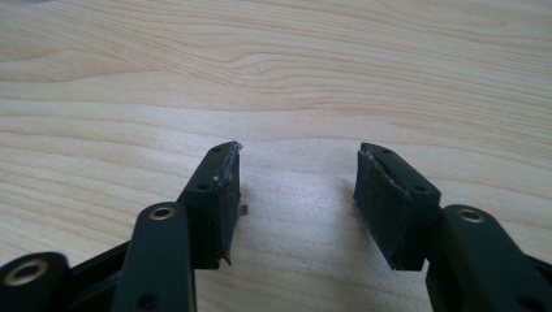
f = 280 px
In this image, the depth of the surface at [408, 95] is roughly 5.3 inches.
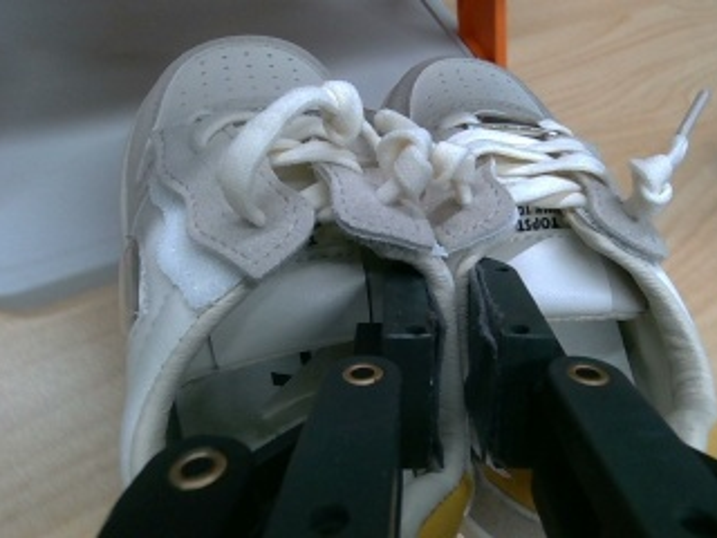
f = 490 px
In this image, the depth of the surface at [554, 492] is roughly 2.6 inches.
